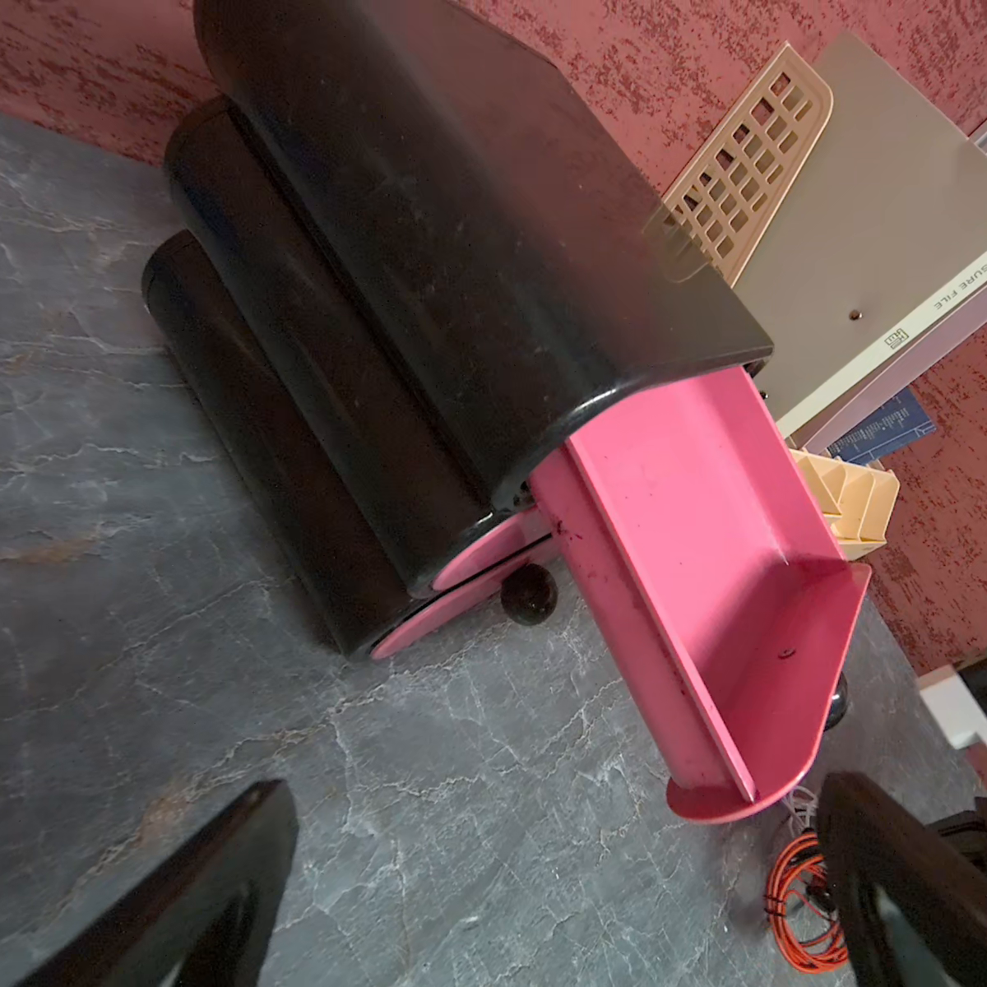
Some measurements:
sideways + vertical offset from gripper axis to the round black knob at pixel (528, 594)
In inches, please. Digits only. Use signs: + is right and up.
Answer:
(-0.6, -3.5)
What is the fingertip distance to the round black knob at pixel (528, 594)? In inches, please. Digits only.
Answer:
7.6
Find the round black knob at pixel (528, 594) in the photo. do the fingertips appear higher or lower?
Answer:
lower
